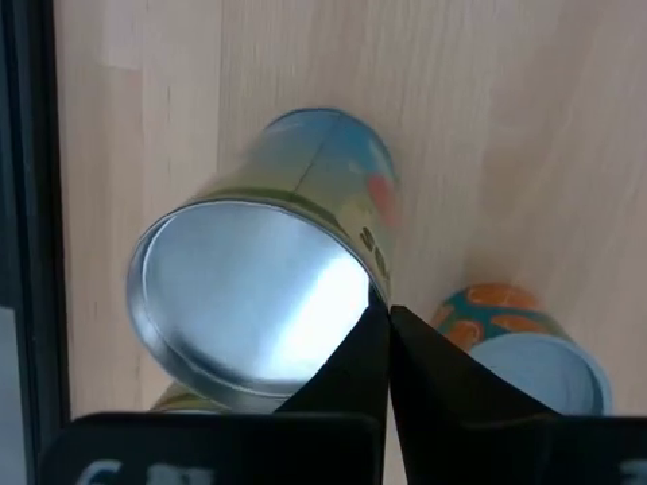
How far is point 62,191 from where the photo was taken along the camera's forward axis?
0.802ft

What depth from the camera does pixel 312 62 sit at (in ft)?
0.655

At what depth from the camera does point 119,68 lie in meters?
0.221

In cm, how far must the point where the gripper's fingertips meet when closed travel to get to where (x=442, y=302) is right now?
11.3

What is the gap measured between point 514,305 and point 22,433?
32.8cm

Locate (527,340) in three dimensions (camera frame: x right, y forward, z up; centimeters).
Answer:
(7.3, 15.2, -3.5)

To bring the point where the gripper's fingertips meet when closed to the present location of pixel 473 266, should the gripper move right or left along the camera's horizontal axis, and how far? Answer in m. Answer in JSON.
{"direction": "right", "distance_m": 0.057}

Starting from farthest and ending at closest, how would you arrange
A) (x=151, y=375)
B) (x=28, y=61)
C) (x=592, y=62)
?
1. (x=151, y=375)
2. (x=28, y=61)
3. (x=592, y=62)

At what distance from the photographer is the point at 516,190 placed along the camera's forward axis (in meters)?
0.197

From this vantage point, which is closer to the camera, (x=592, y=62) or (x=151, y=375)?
(x=592, y=62)

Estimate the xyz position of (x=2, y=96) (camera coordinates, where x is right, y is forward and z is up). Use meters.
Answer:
(-0.164, 0.230, 0.075)

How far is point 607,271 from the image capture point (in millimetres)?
198

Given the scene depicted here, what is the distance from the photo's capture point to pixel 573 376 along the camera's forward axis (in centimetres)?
15.5

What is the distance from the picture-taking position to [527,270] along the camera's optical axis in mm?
204

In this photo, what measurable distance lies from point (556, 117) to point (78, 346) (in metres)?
0.287

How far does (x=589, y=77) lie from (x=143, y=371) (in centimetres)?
27.3

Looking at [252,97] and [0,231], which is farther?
[0,231]

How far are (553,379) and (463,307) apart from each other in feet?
0.161

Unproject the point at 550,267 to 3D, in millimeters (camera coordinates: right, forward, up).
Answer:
(108, 202, -12)

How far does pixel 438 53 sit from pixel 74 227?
0.691 feet

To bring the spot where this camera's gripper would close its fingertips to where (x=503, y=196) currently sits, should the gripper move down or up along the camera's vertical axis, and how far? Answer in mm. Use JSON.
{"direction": "up", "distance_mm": 42}

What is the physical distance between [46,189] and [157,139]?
78mm

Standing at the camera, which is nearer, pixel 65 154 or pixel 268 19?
pixel 268 19

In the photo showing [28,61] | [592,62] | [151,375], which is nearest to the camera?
[592,62]

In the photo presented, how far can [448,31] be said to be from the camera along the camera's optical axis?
188 millimetres

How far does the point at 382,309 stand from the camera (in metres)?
0.103

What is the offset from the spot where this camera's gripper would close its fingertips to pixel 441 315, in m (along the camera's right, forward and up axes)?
(0.041, 0.097, -0.015)
